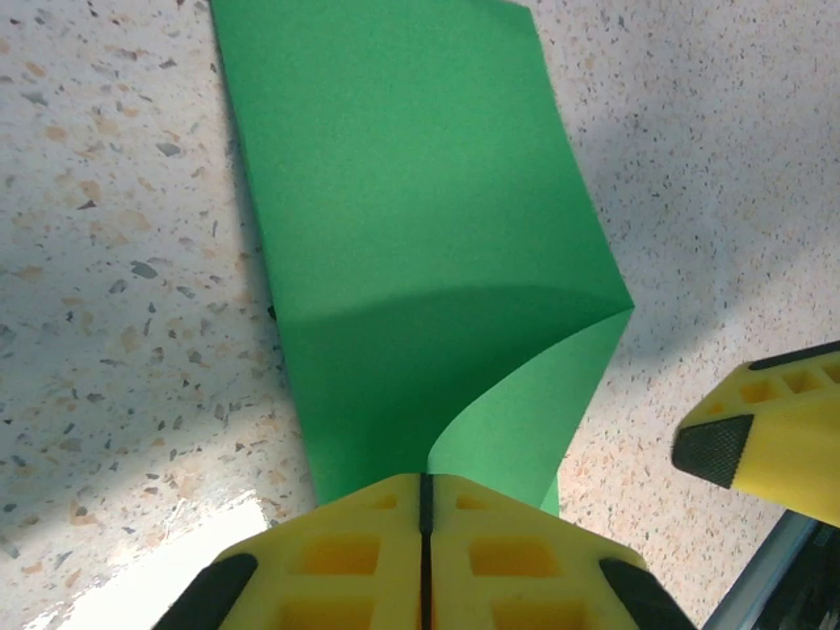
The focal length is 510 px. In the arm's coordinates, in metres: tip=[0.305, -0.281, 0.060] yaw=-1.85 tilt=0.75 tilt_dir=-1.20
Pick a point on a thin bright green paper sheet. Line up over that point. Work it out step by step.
Thin bright green paper sheet: pixel (453, 305)
Where the gripper would land: (331, 448)
Gap right in the image ≈ 0.033 m
Gap up in the image ≈ 0.035 m
Image right, in the arm's axes = (cos(yaw), sin(yaw)) = (cos(-1.85), sin(-1.85)) = (-0.276, -0.961)
Image up, in the arm's axes = (-sin(yaw), cos(yaw)) = (0.961, -0.276)
Move = gap right × image right + gap up × image up = 0.033 × (-0.276, -0.961) + 0.035 × (0.961, -0.276) = (0.025, -0.041) m
Target = tip + move = (0.305, -0.281) + (0.025, -0.041) = (0.330, -0.322) m
Distance to move = √(0.025² + (-0.041)²) = 0.048 m
Already lined up (within 0.02 m)? 0.048 ≥ 0.02, so no
